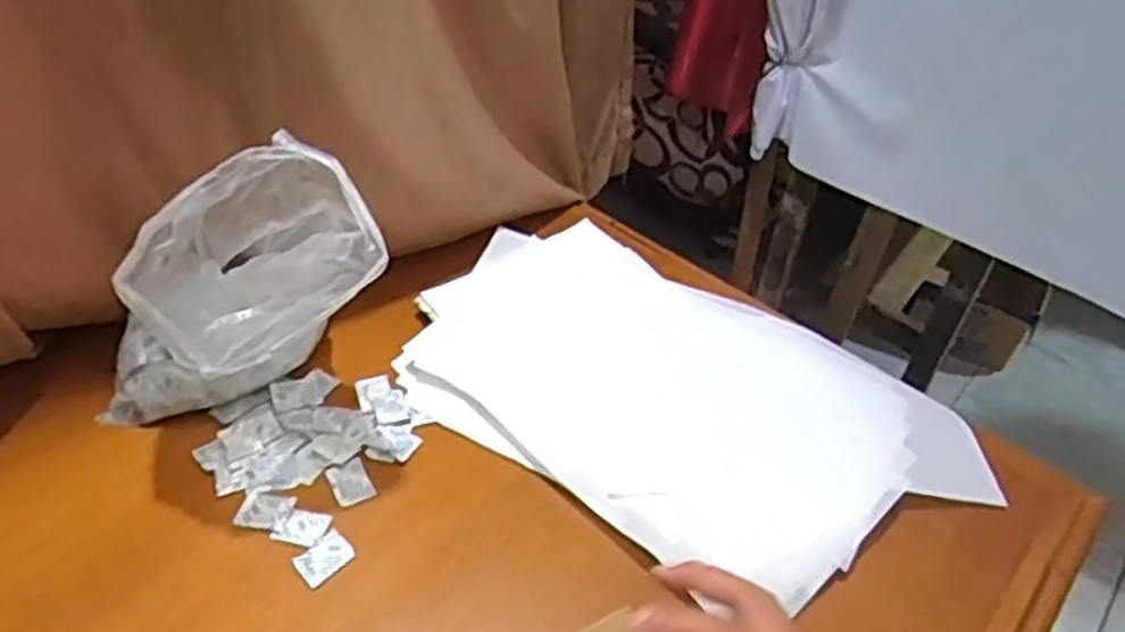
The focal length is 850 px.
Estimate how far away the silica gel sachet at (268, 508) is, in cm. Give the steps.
Endpoints: (233, 523), (296, 498)
True size ≈ 5.3 cm
Apparent size = √((296 - 233)² + (523 - 498)²) = 68 px
Depth = focal length × true size / apparent size = 850 × 5.3 / 68 = 66.2 cm
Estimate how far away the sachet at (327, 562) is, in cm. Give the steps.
Endpoints: (300, 576), (347, 540)
True size ≈ 4.5 cm
Apparent size = √((347 - 300)² + (576 - 540)²) = 59 px
Depth = focal length × true size / apparent size = 850 × 4.5 / 59 = 64.8 cm
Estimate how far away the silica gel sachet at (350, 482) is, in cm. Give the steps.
Endpoints: (342, 464), (360, 503)
True size ≈ 3.5 cm
Apparent size = √((360 - 342)² + (503 - 464)²) = 43 px
Depth = focal length × true size / apparent size = 850 × 3.5 / 43 = 69.2 cm
